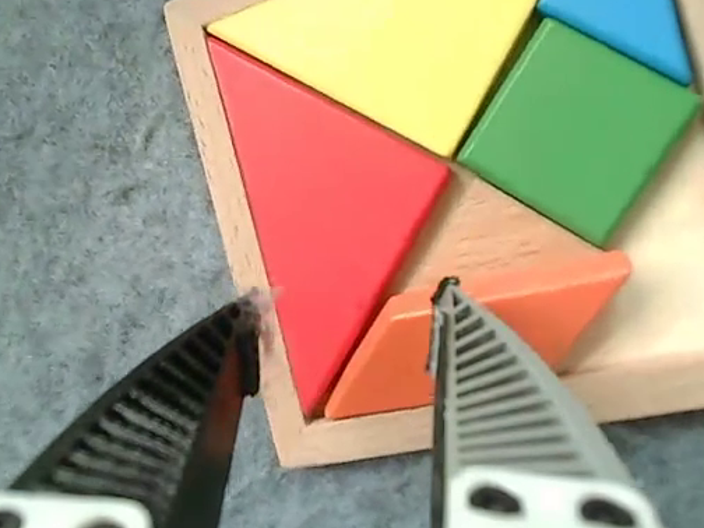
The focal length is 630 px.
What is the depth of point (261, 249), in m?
0.157
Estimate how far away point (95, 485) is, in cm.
8.1
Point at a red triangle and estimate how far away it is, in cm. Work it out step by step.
Position in the image: (330, 206)
Opposite edges: (255, 226), (450, 176)
Span in pixels = sqrt((450 - 255)^2 + (226 - 176)^2) = 201 px
Actual span ≈ 4.8 cm
Depth = focal length * actual span / span in pixels = 630 * 4.8 / 201 = 15.0 cm
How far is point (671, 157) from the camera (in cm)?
13.5
